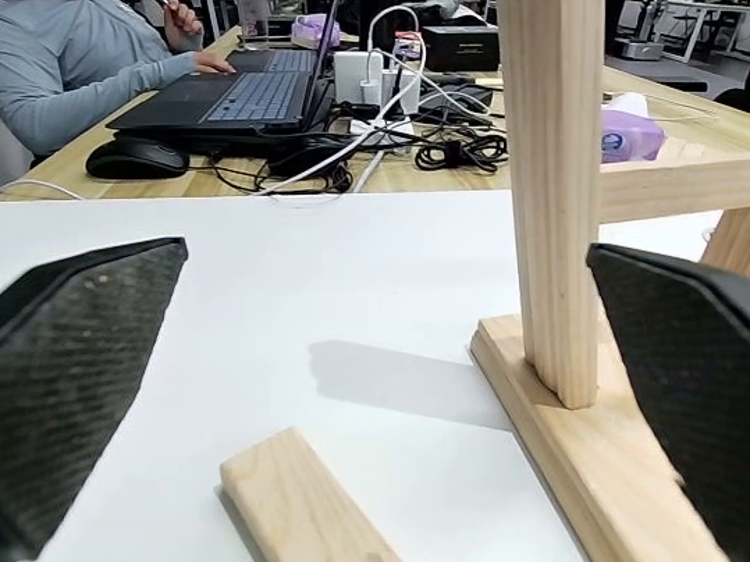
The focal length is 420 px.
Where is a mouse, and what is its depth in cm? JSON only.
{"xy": [137, 159], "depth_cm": 49.6}
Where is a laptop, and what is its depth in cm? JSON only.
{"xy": [230, 102], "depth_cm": 68.0}
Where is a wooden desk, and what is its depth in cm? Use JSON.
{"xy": [419, 178], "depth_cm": 53.9}
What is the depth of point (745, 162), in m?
0.189
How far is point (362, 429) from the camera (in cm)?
23.5
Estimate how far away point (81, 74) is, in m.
0.907
